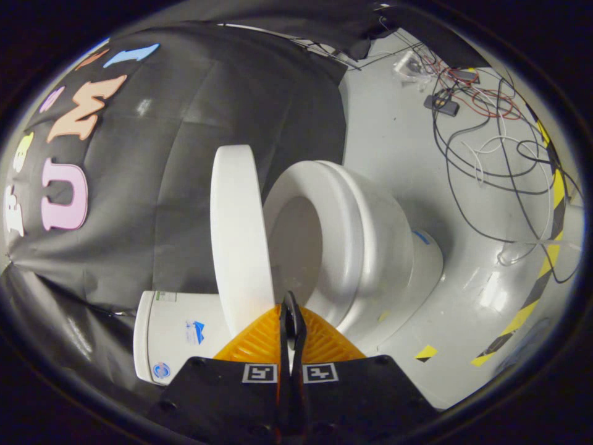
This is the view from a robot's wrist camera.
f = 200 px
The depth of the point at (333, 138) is 0.751 meters.
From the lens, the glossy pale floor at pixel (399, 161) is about 0.550 meters away.
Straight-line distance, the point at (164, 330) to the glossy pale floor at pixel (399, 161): 0.824 meters.
